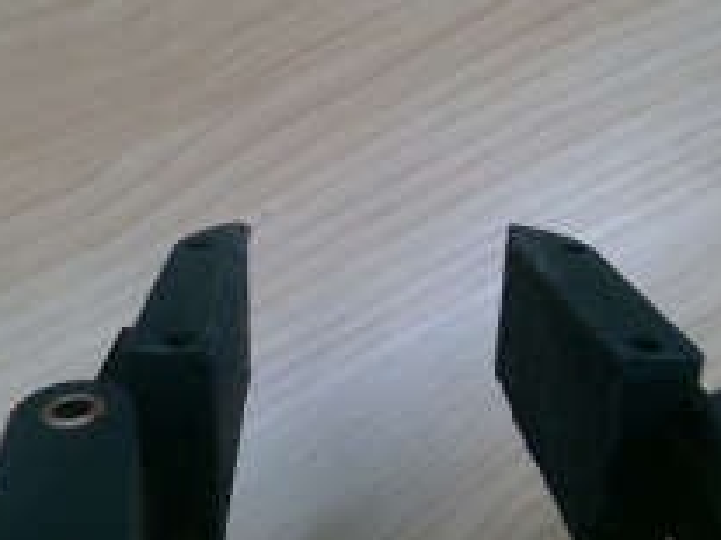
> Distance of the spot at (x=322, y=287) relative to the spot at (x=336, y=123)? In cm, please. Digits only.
4.7
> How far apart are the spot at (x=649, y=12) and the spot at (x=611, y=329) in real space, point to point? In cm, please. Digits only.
15.4
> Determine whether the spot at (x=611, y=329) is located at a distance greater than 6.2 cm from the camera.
Yes.
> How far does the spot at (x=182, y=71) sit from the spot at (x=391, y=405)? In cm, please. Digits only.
10.7
